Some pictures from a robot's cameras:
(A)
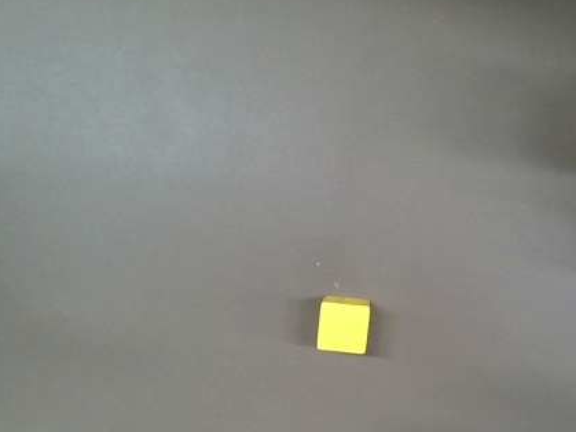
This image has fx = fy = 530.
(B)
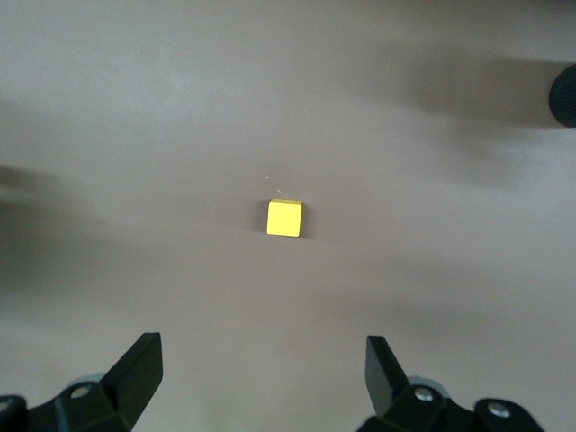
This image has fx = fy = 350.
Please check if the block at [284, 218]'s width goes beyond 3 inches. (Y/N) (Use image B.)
N
